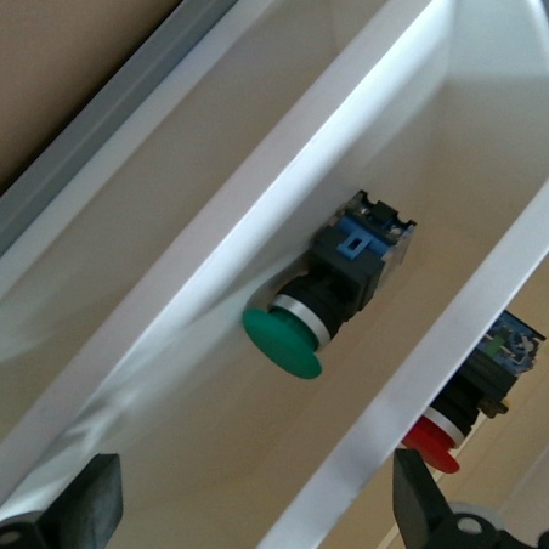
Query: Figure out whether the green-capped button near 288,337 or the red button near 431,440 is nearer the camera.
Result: The green-capped button
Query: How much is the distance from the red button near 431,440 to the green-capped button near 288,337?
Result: 4 inches
